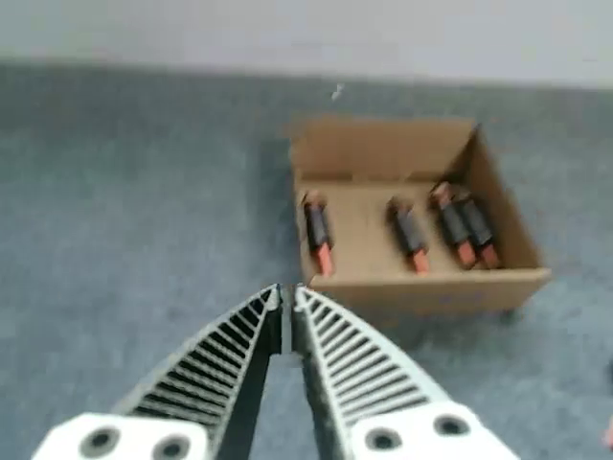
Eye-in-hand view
- Looking at the picture, what's the actual width of the cardboard box (inches)?
- 6.1 in.
